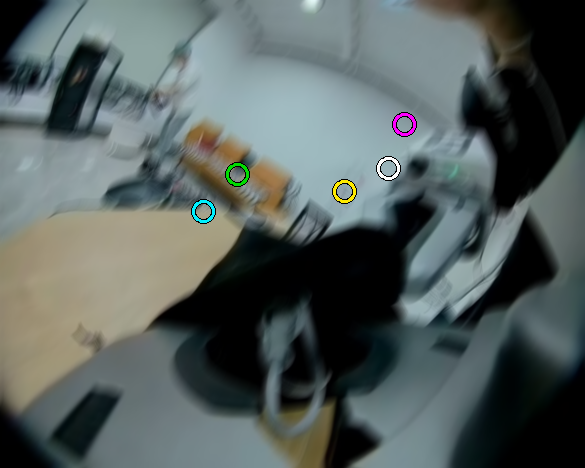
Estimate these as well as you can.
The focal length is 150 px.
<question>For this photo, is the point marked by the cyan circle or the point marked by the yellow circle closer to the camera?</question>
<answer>the point marked by the cyan circle</answer>
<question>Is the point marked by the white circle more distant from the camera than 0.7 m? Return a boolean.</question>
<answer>true</answer>
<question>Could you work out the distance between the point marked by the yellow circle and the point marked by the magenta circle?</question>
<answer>1.30 m</answer>
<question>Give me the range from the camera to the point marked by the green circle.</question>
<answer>1.55 m</answer>
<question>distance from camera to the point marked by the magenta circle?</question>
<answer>1.42 m</answer>
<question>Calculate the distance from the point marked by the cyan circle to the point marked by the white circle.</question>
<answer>2.00 m</answer>
